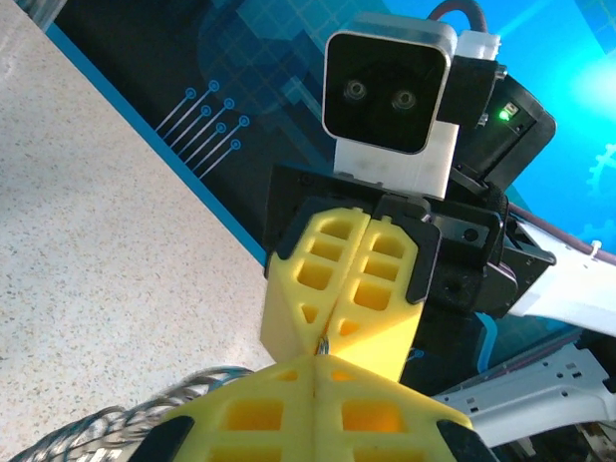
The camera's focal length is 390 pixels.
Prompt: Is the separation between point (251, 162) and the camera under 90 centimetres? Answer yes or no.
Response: Yes

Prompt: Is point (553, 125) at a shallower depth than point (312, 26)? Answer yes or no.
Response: Yes

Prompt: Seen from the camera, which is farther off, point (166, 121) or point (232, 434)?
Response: Point (166, 121)

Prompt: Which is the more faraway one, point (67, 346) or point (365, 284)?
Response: Point (67, 346)

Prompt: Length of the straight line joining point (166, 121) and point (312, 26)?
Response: 29.2 centimetres

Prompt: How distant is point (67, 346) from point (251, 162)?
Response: 42.2 centimetres

